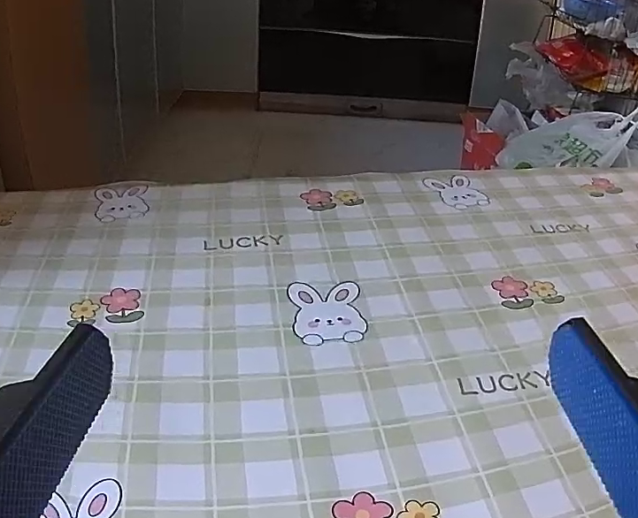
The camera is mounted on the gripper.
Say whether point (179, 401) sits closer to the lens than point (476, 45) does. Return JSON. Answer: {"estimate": true}
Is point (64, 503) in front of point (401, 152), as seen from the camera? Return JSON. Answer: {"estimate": true}
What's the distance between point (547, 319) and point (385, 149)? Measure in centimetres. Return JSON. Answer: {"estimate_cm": 155}
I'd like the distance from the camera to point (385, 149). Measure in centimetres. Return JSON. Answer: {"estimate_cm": 201}
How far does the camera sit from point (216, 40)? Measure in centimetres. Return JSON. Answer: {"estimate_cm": 208}
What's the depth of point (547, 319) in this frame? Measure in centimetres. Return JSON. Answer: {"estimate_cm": 53}
